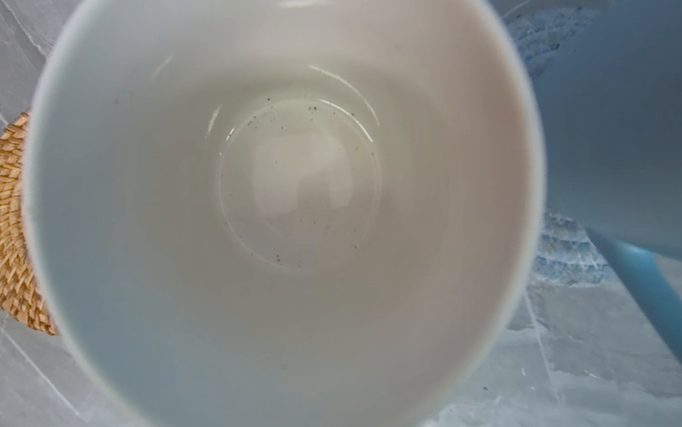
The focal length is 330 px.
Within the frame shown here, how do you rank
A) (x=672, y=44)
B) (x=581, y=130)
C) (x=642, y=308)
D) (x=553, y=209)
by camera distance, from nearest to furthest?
(x=672, y=44), (x=581, y=130), (x=642, y=308), (x=553, y=209)

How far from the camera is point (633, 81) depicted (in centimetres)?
8.2

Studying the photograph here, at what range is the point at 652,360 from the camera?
165 mm

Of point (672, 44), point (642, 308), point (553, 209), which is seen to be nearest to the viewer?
point (672, 44)

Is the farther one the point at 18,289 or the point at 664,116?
the point at 18,289

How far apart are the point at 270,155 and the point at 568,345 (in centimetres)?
14.6

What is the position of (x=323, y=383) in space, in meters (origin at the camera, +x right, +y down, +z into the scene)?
(-0.004, 0.032, 0.072)

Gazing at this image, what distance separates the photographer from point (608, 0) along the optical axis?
0.16 m

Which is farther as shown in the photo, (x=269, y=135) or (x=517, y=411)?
(x=517, y=411)

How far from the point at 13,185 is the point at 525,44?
0.793ft

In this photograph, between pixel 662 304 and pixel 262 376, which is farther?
pixel 662 304

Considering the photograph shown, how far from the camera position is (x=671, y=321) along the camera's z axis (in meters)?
0.12

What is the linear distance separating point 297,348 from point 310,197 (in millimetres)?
60

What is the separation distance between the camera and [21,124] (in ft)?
0.44

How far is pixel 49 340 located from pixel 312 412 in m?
0.16

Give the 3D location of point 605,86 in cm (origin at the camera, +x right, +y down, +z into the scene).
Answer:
(6.4, -3.0, 9.0)

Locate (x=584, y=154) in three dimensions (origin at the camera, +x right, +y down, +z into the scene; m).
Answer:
(0.066, -0.016, 0.102)

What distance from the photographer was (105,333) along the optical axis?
0.06 meters

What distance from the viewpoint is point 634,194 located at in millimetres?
93

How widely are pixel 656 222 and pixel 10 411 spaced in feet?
0.84

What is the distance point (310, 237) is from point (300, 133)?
0.128ft

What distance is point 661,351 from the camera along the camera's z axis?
165mm

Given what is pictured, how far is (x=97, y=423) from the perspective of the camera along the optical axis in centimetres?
14.9
